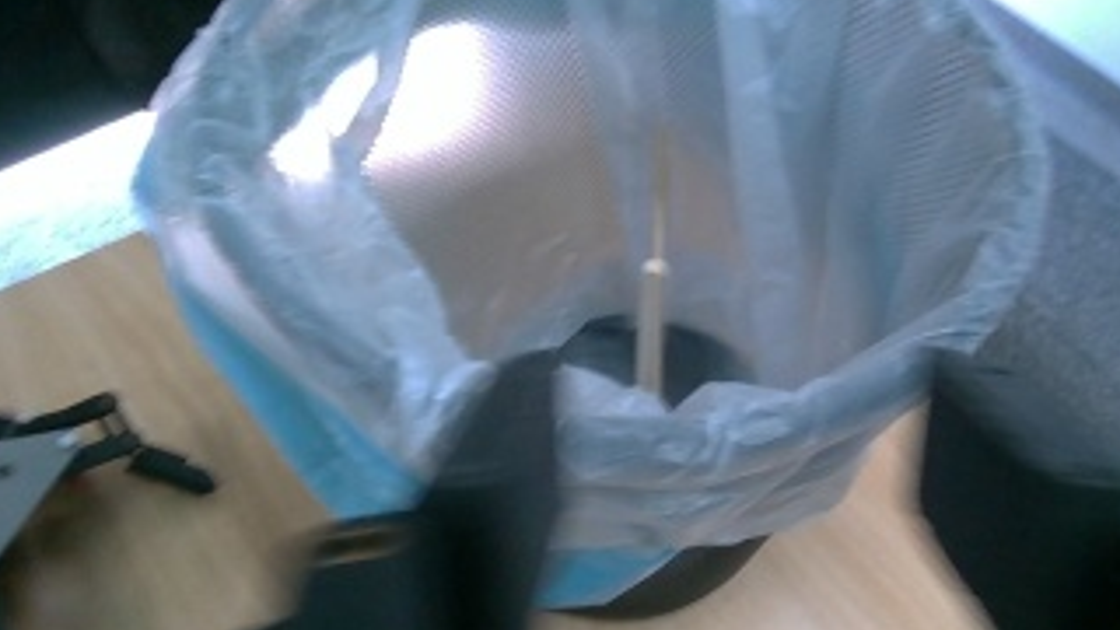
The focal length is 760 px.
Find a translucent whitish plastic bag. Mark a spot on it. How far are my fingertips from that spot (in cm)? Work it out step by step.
Where the fingertips would meet: pixel (734, 407), depth ≈ 11.2 cm
Translucent whitish plastic bag: pixel (432, 99), depth ≈ 28.7 cm
Ahead = object depth − fingertip depth = 28.7 − 11.2 = 17.5 cm
Right of the fingertips ≈ -10.0 cm
Down from the fingertips ≈ -10.6 cm
Total distance = √(ahead² + right² + down²) = √(17.5² + (-10.0)² + (-10.6)²) = 22.8 cm
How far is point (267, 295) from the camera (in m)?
0.173
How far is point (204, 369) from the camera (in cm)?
46.0
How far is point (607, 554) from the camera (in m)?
0.217
